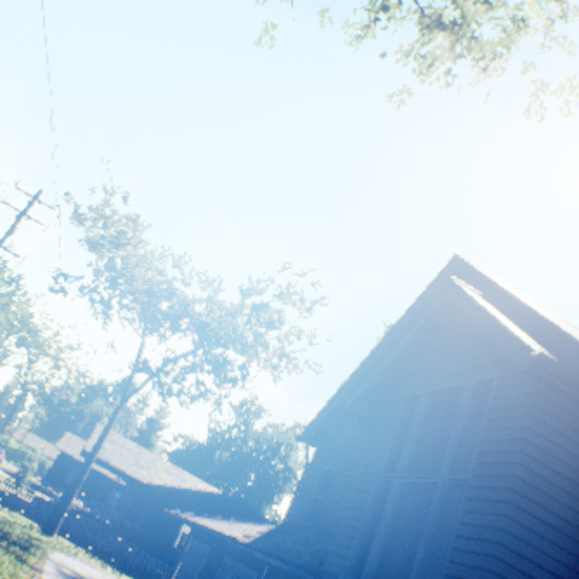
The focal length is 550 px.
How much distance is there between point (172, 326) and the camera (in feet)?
110

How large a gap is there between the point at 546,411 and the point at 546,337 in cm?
201

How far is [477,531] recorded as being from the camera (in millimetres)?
7414

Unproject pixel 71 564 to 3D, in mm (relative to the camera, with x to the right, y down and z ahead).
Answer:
(-8868, 11082, 21765)

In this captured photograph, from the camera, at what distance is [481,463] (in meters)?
8.05

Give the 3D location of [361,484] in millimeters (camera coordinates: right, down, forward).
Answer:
(1251, 3609, 10617)

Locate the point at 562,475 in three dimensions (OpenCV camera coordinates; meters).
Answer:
(3.42, 2.38, 7.65)

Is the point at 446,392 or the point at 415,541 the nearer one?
the point at 446,392

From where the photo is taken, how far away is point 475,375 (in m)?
9.29

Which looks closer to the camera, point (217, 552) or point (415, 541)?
point (415, 541)

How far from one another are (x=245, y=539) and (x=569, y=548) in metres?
8.75

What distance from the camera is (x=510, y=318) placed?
32.6ft

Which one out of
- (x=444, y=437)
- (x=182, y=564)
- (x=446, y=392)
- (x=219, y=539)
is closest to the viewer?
(x=446, y=392)

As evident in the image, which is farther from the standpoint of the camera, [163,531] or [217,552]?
[163,531]

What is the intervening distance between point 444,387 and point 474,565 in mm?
3251

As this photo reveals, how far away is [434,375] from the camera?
10.4 metres

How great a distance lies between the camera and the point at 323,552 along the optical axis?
1139cm

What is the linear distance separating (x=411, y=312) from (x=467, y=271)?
201cm

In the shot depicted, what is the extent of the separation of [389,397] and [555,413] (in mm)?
3954

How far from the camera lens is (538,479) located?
7493 mm

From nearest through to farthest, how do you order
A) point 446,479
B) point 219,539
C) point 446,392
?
1. point 446,479
2. point 446,392
3. point 219,539

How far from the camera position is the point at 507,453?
7.72 m

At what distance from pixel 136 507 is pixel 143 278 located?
19.8 m
